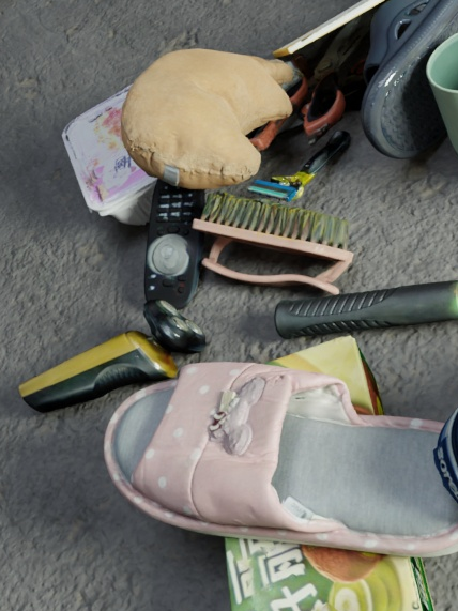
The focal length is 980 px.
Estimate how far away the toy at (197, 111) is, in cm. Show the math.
Opposite edges: (121, 114), (290, 114)
Real size ≈ 15.6 cm
Apparent size = 290 - 121 = 169 px
Distance = focal length · real size / apparent size = 980 · 15.6 / 169 = 90.5 cm
